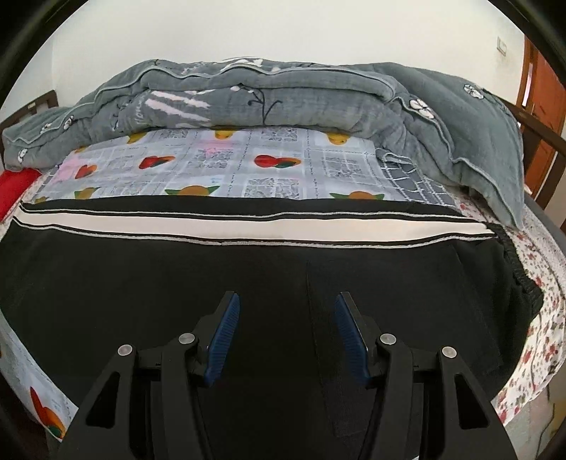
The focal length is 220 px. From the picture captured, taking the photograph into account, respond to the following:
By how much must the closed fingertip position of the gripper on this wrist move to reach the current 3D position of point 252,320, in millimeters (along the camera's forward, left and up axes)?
(20, 27, -21)

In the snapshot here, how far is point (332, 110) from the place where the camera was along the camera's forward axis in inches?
14.91

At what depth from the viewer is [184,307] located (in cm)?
15.1

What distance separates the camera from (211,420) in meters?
0.095

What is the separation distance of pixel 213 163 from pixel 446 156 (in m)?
0.484

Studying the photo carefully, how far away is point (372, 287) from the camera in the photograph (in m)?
0.170

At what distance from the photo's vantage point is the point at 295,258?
0.191 m

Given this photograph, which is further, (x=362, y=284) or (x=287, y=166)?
(x=287, y=166)

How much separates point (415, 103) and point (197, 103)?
500mm

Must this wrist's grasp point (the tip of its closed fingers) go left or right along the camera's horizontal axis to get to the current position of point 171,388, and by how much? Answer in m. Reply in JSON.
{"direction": "left", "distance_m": 0.037}

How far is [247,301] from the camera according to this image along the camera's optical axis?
160 millimetres

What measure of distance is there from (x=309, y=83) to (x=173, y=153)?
30.7 centimetres

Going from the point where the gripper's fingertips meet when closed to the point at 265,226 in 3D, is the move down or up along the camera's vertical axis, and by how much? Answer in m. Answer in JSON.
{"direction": "up", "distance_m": 0.051}

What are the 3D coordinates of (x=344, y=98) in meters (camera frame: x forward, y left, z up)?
(0.362, -0.115, 0.286)

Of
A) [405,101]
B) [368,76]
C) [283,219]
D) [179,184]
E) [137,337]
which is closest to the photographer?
[137,337]

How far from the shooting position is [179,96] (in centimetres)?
35.9

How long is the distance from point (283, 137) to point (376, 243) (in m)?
0.326

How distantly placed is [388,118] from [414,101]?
13.0 centimetres

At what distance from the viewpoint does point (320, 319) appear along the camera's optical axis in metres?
0.152

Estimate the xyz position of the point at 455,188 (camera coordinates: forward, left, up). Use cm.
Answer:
(39.3, -39.9, 12.4)

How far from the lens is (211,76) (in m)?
0.366

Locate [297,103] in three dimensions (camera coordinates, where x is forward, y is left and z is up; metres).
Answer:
(0.374, -0.021, 0.274)

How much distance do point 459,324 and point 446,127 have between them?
18.28 inches

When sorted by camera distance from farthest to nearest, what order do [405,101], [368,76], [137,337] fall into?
[405,101], [368,76], [137,337]

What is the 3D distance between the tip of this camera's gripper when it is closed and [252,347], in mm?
44

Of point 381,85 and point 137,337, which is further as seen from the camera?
point 381,85

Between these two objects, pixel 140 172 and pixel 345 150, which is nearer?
pixel 140 172
